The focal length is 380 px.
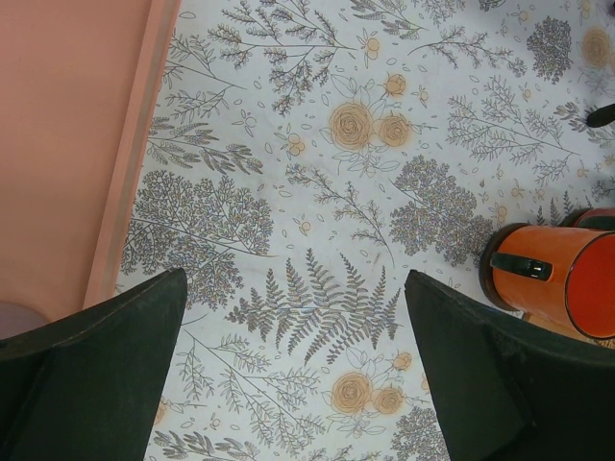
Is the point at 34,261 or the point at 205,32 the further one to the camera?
the point at 205,32

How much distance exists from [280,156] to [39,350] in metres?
0.252

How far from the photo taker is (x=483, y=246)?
0.368 m

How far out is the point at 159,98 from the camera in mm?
276

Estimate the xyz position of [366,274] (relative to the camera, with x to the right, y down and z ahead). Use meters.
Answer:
(0.059, 0.036, 0.335)

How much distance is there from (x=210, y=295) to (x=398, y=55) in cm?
25.7

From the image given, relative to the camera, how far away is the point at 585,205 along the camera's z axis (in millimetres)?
401

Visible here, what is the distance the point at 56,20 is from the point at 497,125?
14.47 inches

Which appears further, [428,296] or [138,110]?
[138,110]

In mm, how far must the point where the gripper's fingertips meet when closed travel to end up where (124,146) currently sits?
160

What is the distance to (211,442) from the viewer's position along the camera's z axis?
1.019 feet

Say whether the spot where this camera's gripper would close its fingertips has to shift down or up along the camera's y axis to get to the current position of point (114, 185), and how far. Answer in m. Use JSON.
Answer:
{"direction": "up", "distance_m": 0.049}

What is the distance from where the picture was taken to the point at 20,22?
23.4 centimetres

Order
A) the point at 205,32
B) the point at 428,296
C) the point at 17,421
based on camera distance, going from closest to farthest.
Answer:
the point at 17,421 < the point at 428,296 < the point at 205,32

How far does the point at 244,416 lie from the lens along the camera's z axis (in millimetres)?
317

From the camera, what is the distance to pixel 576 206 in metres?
0.397

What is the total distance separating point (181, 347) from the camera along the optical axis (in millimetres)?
297

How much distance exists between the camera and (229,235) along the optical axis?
0.980ft

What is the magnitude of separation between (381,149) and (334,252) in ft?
0.322

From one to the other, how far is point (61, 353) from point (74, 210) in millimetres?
211

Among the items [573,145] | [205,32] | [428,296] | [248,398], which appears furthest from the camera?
[573,145]

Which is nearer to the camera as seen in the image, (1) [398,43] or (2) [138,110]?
(2) [138,110]

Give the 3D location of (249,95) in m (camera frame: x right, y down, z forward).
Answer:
(-0.039, -0.108, 0.293)

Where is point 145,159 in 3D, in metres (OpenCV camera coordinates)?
(-0.114, -0.055, 0.277)

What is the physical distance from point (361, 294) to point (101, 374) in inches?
10.63

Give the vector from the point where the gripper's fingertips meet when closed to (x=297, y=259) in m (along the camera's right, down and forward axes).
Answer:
(-0.001, 0.004, 0.167)

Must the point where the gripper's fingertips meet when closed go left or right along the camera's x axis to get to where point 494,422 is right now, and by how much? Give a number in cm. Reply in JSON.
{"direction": "right", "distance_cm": 4.5}
